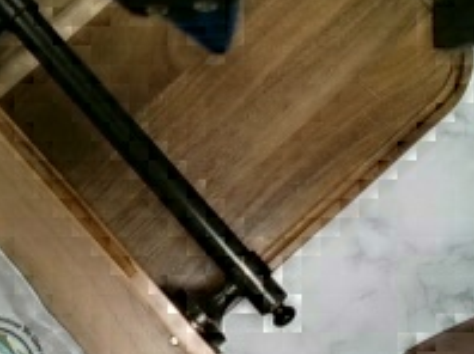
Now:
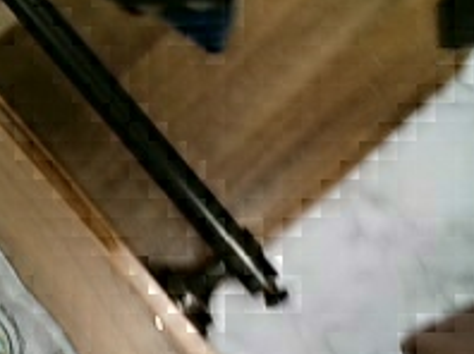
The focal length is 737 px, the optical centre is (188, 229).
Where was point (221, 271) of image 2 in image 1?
[231, 291]
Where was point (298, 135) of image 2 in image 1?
[300, 163]
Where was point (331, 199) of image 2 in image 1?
[334, 223]
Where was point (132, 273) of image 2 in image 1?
[148, 293]
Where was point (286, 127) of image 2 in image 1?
[289, 157]
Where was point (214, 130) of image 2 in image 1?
[222, 160]
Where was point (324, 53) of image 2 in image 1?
[323, 87]
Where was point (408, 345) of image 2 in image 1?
out of view
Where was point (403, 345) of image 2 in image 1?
out of view
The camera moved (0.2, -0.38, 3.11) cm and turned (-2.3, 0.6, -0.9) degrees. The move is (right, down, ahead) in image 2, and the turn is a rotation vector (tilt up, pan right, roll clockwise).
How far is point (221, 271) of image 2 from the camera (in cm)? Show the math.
In image 1: (231, 291)
Lens distortion: small
With the camera's turn undone = (231, 291) rotated by (2.3, -0.6, 0.9) degrees = (222, 262)
Disparity in y = 262 - 271 = -9 px, too small to triangulate
Depth ≈ 42.4 cm
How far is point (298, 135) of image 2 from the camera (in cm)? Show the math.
In image 1: (300, 163)
Lens distortion: small
With the camera's turn undone = (300, 163) rotated by (2.3, -0.6, 0.9) degrees = (294, 135)
Disparity in x = 294 - 298 = -4 px, too small to triangulate
Depth ≈ 49.9 cm
